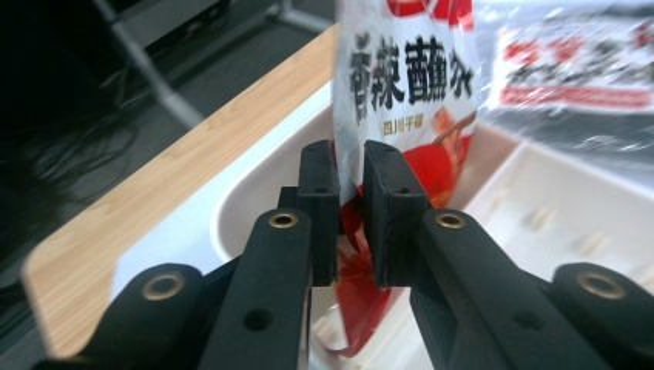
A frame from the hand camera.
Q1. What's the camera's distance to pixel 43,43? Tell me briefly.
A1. Depth: 1191 mm.

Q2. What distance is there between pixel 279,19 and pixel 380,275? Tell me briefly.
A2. About 1975 mm.

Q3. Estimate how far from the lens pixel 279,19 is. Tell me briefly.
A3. It's 1812 mm away.

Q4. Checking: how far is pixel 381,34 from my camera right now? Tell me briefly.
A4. Estimated at 113 mm.

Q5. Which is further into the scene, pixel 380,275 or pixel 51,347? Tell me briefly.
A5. Pixel 51,347 sits farther back.

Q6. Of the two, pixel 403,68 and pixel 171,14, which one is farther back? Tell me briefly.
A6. Looks like pixel 171,14.

